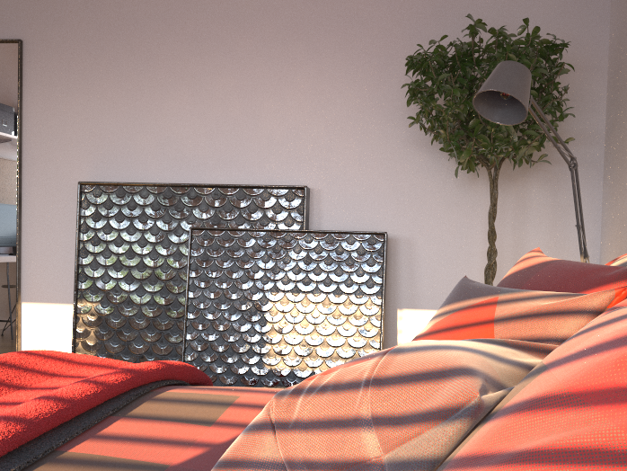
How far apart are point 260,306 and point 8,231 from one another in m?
1.54

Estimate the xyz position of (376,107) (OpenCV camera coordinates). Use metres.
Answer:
(0.33, -0.66, 4.16)

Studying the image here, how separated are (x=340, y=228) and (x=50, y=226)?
5.31ft

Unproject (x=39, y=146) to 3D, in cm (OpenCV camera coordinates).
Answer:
(-151, -49, 447)

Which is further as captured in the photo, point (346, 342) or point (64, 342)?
point (64, 342)

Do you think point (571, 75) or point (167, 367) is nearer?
point (167, 367)

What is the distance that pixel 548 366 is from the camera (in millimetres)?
1039

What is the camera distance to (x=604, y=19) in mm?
3970

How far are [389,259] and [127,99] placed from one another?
5.46ft

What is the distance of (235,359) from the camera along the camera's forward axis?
403cm

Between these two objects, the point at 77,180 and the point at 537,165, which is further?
the point at 77,180

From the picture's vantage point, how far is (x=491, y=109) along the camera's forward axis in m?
2.82

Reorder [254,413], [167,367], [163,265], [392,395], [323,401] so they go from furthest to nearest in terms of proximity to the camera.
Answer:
[163,265]
[167,367]
[254,413]
[323,401]
[392,395]

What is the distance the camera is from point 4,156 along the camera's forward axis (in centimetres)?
449

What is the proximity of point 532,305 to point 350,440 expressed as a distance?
76cm

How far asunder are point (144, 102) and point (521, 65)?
91.3 inches

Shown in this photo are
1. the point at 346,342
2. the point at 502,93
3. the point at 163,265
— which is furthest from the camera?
the point at 163,265

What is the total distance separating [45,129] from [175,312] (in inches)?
49.6

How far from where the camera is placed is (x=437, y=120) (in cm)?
356

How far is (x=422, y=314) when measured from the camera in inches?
162

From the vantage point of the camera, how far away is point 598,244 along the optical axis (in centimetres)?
397

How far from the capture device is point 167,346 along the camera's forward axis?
13.8ft

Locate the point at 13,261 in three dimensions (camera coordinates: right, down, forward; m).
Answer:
(-1.67, 0.14, 4.48)
